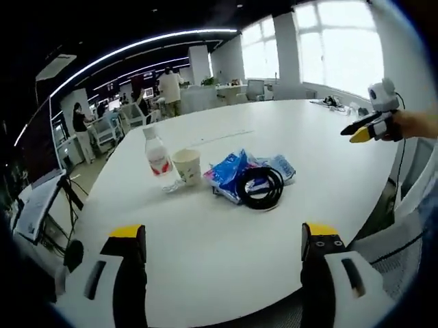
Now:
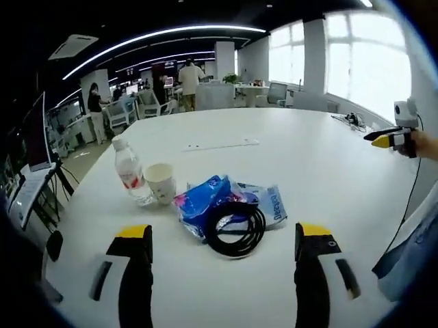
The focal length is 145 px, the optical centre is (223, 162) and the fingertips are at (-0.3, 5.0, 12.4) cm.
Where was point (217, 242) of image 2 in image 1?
[250, 200]
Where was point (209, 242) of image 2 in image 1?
[243, 201]
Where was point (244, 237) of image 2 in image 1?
[269, 193]
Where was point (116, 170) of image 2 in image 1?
[147, 157]
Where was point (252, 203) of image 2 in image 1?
[267, 167]
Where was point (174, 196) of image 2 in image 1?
[203, 173]
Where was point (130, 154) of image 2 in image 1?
[160, 142]
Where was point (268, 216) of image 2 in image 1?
[282, 174]
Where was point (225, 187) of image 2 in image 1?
[243, 159]
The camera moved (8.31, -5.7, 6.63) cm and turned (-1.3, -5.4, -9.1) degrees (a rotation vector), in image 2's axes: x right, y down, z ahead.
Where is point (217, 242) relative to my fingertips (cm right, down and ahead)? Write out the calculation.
In image 1: (250, 200)
Lens distortion: large, but it has little effect on this depth
With the camera's turn undone = (250, 200) rotated by (1.3, 5.4, 9.1) degrees = (258, 202)
Shift in x = 258 - 217 = 41 px
Pixels from centre = 258 - 223 = 35 px
Depth = (focal length × move right - pixels from centre × move ahead) / shift = (145 × 8.31 - 35 × 6.63) / 41 = (1204.95 - 232.05) / 41 = 972.9 / 41 = 23.7 cm
Right of the camera ≈ -1.2 cm
Down from the camera ≈ 14.7 cm
From the fingertips = (right, down, depth) - fingertips = (-1.2, 14.7, 23.7) - (-0.3, 5.0, 12.4) = (-0.9, 9.7, 11.3) cm
If I closed now, would that point be between the fingertips? no
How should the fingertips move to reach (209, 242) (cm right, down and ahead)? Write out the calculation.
In image 1: (243, 201)
Lens distortion: too large to triangulate
Depth ≈ 23.0 cm
Right of the camera ≈ -2.6 cm
Down from the camera ≈ 14.2 cm
From the fingertips = (right, down, depth) - fingertips = (-2.6, 14.2, 23.0) - (-0.3, 5.0, 12.4) = (-2.3, 9.2, 10.6) cm
If I closed now, would that point be between the fingertips? no
